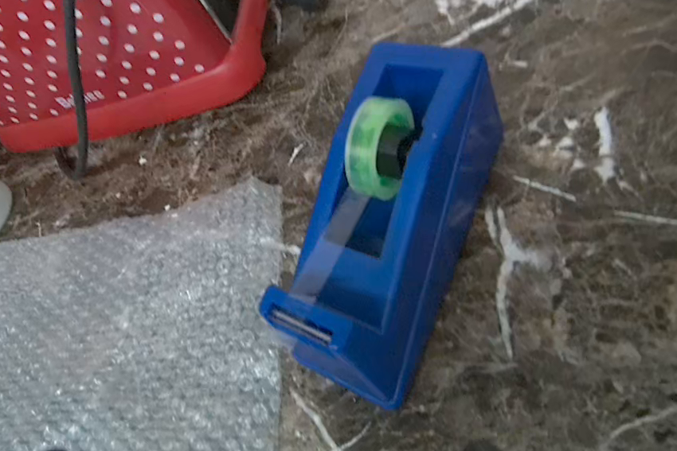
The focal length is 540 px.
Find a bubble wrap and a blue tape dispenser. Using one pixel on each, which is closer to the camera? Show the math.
Bubble wrap: at (101, 348), depth ≈ 34.9 cm
Blue tape dispenser: at (414, 219), depth ≈ 22.8 cm
Depths: 22.8 < 34.9
Closer: blue tape dispenser
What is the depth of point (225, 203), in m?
0.352
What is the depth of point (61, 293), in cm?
39.2
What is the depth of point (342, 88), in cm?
36.6
